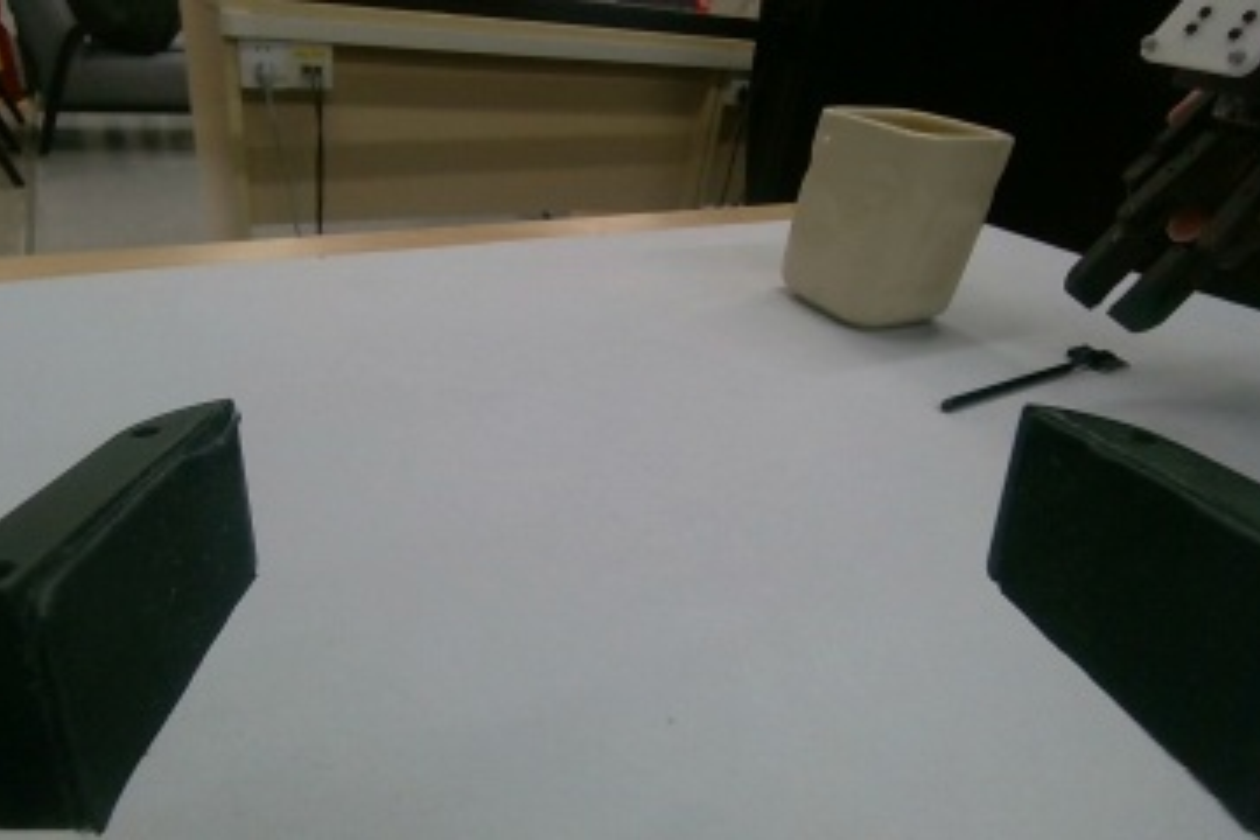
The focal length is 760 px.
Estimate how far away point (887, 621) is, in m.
0.233
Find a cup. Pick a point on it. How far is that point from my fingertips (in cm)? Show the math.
Where the fingertips would meet: at (610, 433), depth ≈ 11.2 cm
Cup: at (904, 166), depth ≈ 38.5 cm
Forward = object depth − fingertip depth = 38.5 − 11.2 = 27.3 cm
Right of the fingertips ≈ 17.5 cm
Down from the fingertips ≈ -13.2 cm
Straight-line distance = √(forward² + right² + down²) = √(27.3² + 17.5² + (-13.2)²) = 35.0 cm
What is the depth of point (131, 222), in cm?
247.7
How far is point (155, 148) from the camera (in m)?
3.281
